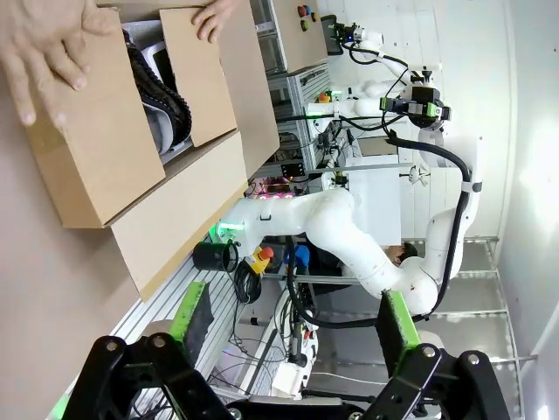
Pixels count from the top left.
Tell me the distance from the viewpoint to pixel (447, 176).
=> roughly 2995 mm
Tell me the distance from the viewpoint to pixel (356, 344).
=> roughly 2629 mm
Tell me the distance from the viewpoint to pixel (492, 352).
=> roughly 2277 mm
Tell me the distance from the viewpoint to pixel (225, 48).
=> roughly 732 mm
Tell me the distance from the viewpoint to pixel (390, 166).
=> roughly 1865 mm
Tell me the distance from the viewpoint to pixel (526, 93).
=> roughly 2338 mm
